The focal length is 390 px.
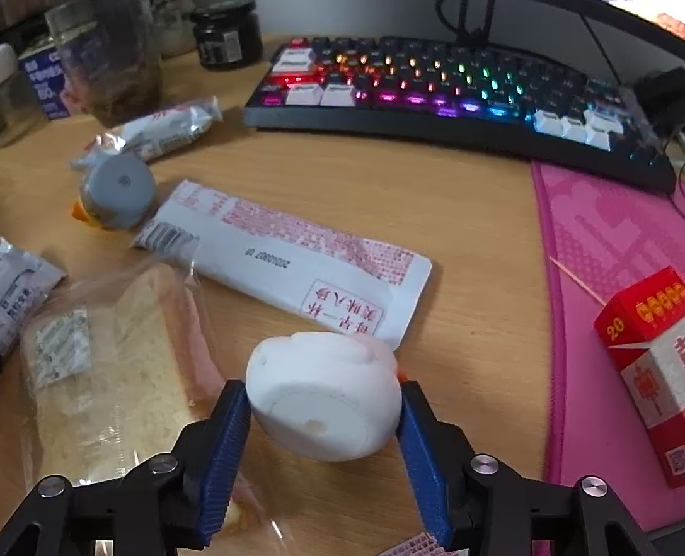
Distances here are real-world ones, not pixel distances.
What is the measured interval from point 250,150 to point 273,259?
0.105 m

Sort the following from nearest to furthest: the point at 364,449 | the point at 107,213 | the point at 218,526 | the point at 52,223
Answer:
1. the point at 218,526
2. the point at 364,449
3. the point at 107,213
4. the point at 52,223

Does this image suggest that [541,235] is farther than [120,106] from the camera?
No

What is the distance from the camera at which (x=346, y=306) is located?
154 millimetres

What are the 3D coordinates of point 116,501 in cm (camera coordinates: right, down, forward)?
(-4.4, 4.5, 5.8)

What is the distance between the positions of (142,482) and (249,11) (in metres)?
0.375

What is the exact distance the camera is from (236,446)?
0.310 ft

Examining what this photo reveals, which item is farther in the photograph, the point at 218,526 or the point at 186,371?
the point at 186,371

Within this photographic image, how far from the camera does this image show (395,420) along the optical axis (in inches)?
4.14

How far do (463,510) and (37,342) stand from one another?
0.172m

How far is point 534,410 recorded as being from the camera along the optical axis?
0.441 ft

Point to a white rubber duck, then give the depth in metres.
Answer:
(322, 397), 0.099 metres

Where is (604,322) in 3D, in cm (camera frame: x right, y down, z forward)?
(11.5, 1.9, 14.2)

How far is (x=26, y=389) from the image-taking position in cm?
13.6

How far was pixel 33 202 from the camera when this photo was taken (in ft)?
0.726

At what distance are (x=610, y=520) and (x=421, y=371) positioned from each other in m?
0.098

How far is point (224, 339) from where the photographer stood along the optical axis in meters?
0.156

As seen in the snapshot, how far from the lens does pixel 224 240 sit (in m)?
0.176
